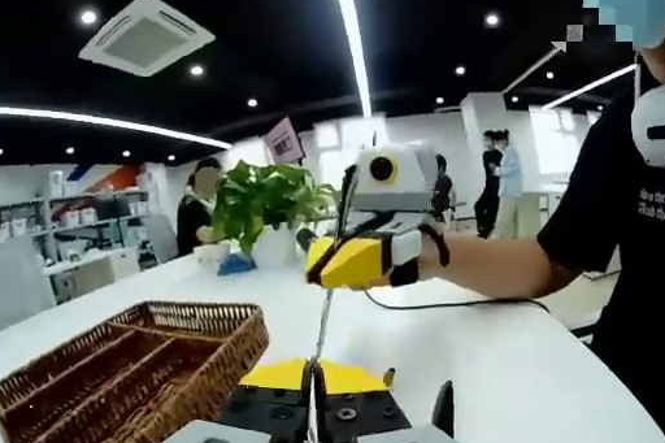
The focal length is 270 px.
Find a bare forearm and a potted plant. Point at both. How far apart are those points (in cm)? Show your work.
Bare forearm: at (503, 269), depth: about 29.8 cm
Potted plant: at (264, 202), depth: about 68.9 cm
Difference across the image: about 39.7 cm
Depth difference = 68.9 - 29.8 = 39.1 cm
Distance = sqrt(difference across the image^2 + depth difference^2) = sqrt(39.7^2 + 39.1^2) = 55.7 cm
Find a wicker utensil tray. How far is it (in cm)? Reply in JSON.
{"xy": [120, 379], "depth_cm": 18.5}
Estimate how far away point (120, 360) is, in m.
0.255
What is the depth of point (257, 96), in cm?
381.2
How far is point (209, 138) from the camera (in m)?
4.712
